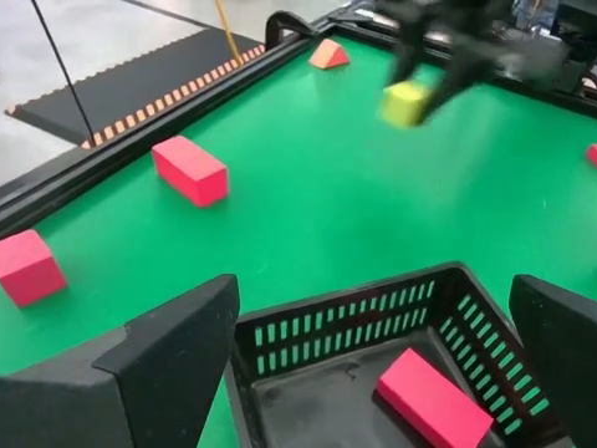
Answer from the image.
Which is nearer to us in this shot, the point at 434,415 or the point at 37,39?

point at 434,415

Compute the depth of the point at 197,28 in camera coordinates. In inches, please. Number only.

111

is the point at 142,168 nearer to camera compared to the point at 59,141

yes

